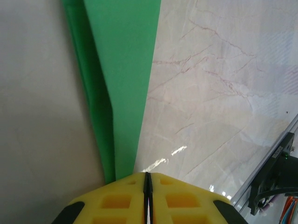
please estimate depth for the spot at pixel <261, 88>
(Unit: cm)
19.8 centimeters.
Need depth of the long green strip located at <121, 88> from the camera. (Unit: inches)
2.7 inches.
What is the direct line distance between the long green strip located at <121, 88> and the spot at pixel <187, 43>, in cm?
5.0 centimeters.
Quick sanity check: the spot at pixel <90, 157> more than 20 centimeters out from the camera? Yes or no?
No.
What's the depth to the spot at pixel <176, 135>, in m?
0.110 meters.
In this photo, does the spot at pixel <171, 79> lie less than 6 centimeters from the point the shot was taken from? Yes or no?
No.
